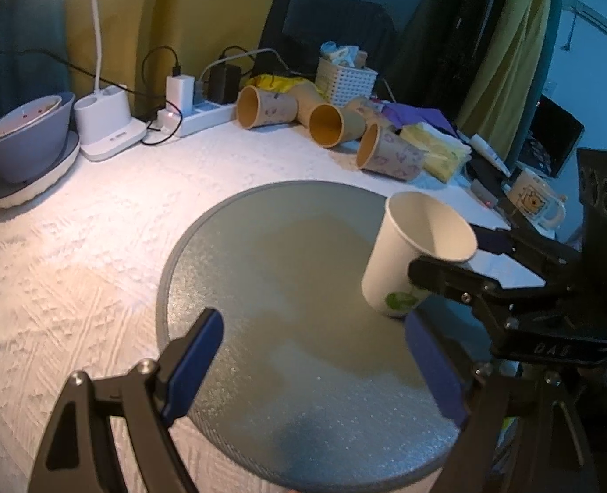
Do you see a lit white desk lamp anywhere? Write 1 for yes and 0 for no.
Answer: 0
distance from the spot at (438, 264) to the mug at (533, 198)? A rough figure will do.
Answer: 45 cm
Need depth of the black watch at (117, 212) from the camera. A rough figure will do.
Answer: I can't spot any black watch.
